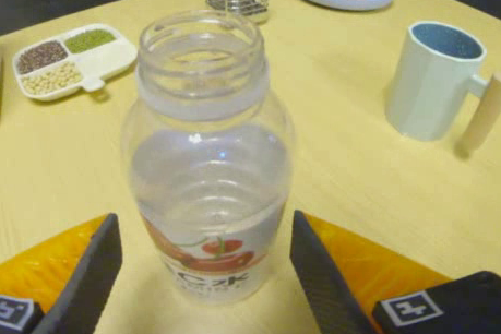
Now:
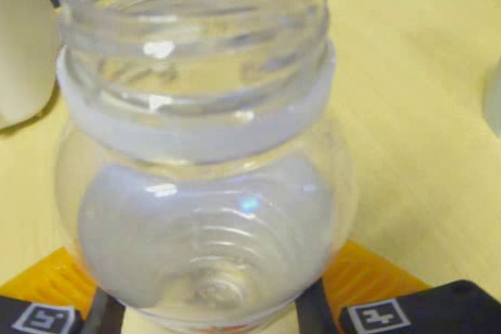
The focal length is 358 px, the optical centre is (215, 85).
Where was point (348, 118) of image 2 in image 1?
hidden
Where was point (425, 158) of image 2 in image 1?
[340, 158]
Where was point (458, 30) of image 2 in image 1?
[364, 53]
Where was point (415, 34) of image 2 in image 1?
[323, 58]
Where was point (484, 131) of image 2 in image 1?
[392, 134]
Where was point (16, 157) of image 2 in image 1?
out of view
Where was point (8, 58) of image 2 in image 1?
out of view
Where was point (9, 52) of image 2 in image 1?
out of view
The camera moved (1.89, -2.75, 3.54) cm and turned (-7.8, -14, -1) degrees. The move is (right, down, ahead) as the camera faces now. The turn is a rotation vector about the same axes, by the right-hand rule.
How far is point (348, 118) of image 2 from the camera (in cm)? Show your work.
Same point in image 1: hidden, so can't triangulate
Estimated depth ~ 28.6 cm
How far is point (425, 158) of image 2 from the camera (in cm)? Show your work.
Same point in image 1: (340, 158)
Lens distortion: too large to triangulate
Estimated depth ~ 24.3 cm
